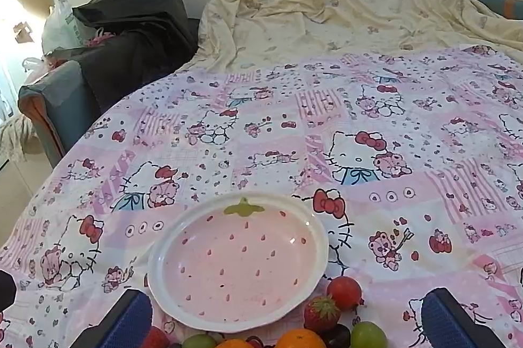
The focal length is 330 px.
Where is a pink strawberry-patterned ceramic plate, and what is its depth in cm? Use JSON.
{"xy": [242, 258], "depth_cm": 37.0}
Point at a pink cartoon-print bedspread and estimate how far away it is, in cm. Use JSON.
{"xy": [452, 167], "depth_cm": 40.6}
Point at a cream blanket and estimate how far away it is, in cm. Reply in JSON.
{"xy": [393, 9], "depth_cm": 121.4}
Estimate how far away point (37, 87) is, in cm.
48.3
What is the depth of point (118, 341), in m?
0.08
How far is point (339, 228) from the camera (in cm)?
37.5
